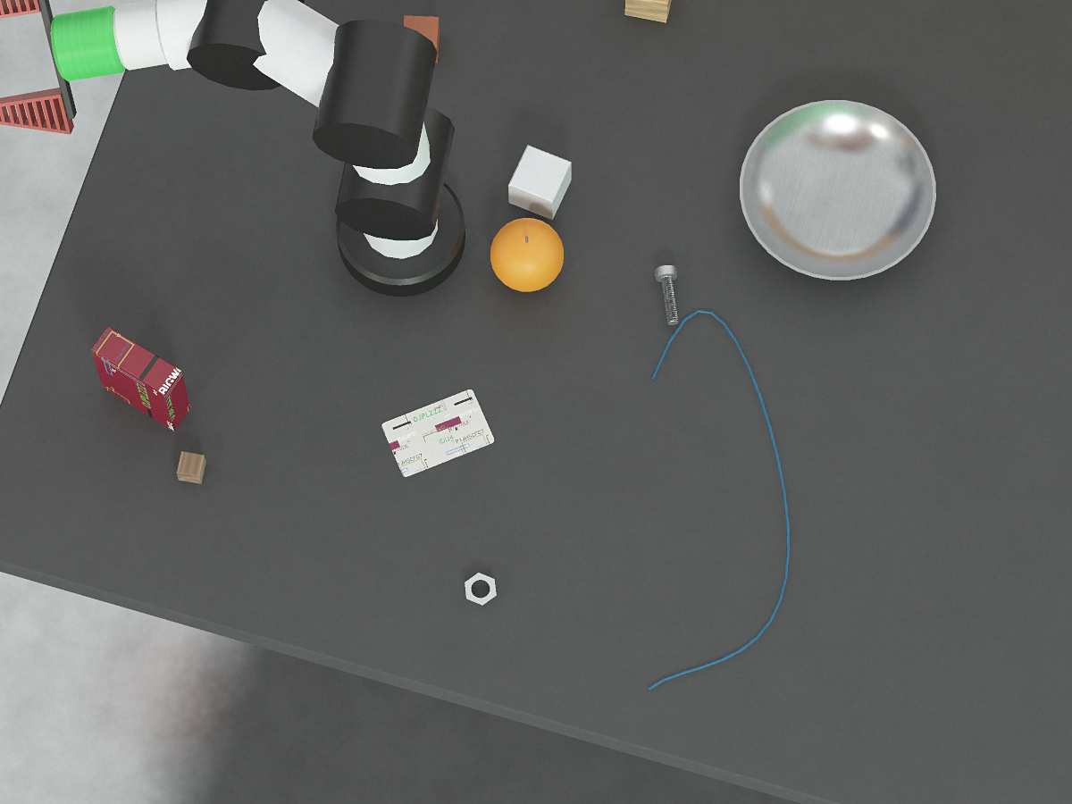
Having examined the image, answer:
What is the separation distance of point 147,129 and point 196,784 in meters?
0.827

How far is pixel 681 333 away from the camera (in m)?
3.397

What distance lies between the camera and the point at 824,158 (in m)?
3.451

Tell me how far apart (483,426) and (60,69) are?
0.484m

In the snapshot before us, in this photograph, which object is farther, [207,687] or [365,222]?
[207,687]

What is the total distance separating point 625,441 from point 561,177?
9.57 inches

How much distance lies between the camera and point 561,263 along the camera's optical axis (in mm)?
3384

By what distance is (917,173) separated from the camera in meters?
3.427

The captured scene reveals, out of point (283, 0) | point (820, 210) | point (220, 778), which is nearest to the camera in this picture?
point (283, 0)

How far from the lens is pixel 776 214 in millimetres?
3429

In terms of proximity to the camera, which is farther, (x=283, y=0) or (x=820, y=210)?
(x=820, y=210)

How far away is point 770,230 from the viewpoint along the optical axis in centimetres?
341.5

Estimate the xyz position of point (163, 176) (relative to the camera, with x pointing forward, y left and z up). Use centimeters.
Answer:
(345.3, 33.4, 20.2)

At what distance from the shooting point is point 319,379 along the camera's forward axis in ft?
11.102

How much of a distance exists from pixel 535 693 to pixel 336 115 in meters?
0.534

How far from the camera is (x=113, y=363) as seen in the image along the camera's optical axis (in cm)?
329.2

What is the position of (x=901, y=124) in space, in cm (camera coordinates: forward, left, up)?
(343.1, -32.5, 24.7)
